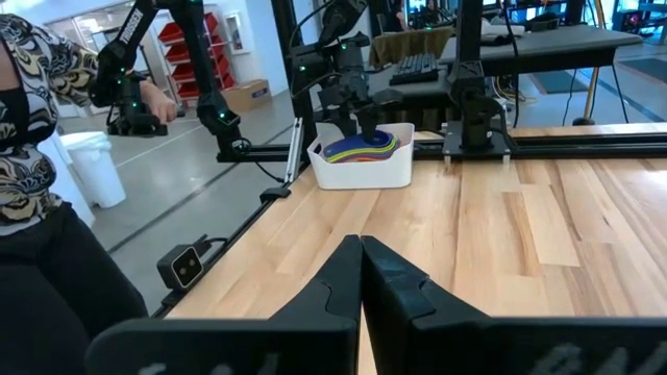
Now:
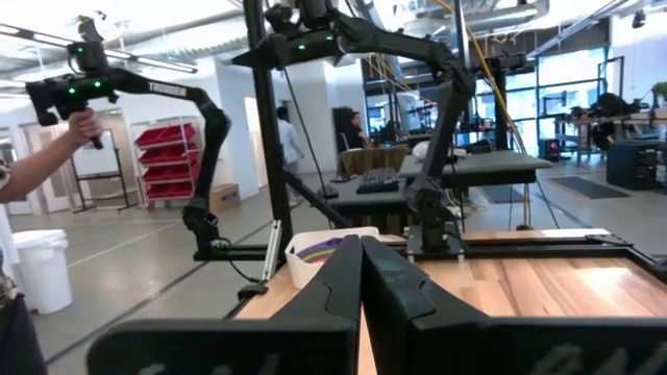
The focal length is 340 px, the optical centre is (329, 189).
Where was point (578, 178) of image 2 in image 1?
[656, 60]
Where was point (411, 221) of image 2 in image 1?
[449, 116]
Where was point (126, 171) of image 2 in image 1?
[155, 70]
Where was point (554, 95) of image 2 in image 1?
out of view
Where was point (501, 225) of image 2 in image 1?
[554, 119]
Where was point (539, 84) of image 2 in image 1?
out of view
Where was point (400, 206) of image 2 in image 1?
[439, 99]
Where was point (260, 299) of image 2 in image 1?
[282, 203]
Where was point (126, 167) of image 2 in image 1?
[154, 65]
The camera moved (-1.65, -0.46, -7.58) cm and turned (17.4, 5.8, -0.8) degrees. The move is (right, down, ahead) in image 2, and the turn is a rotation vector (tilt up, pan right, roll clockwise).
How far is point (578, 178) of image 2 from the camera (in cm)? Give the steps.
Match in image 1: (656, 60)
Lens distortion: small
With the camera's turn undone = (656, 60) rotated by (-17.4, -5.8, 0.8) degrees = (580, 178)
Parallax in x = 580 - 578 = 2 px, too small to triangulate
Depth by eye ≈ 464.1 cm
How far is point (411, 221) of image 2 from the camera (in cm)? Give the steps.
Match in image 1: (449, 116)
Lens distortion: small
With the camera's turn undone = (449, 116) rotated by (-17.4, -5.8, 0.8) degrees = (410, 222)
Parallax in x = 410 - 411 = -1 px, too small to triangulate
Depth by eye ≈ 108.6 cm
